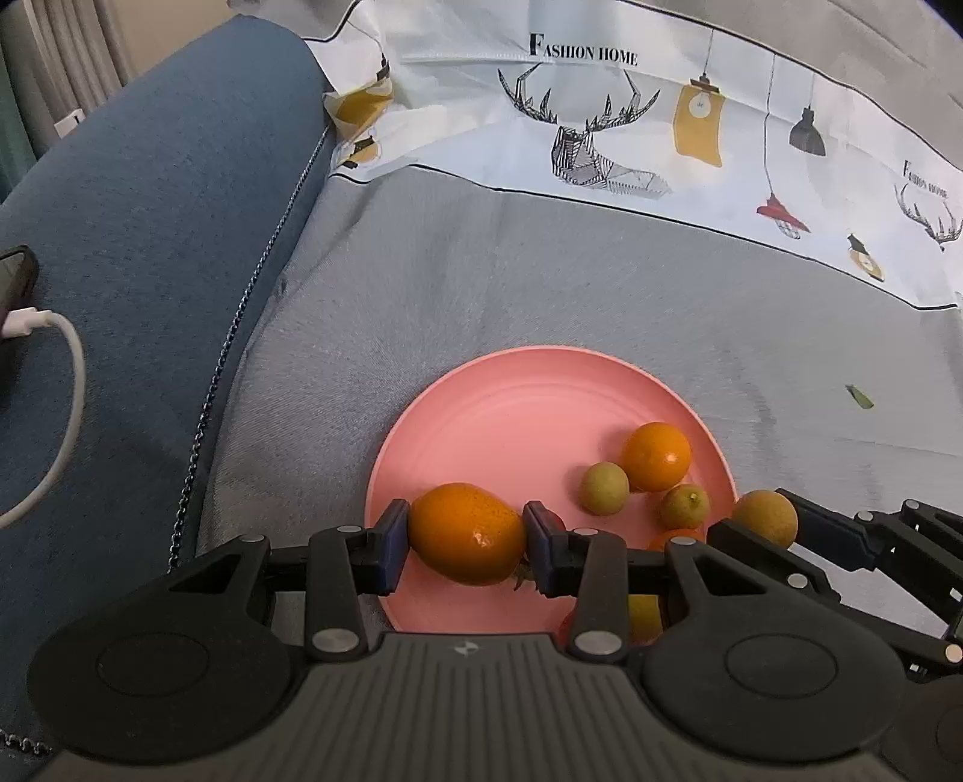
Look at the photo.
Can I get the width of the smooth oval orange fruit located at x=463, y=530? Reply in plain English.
Maybe 3.8 cm.
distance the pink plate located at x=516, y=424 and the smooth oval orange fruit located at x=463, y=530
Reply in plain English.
Straight line: 12.7 cm.
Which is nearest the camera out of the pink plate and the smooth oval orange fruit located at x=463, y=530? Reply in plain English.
Looks like the smooth oval orange fruit.
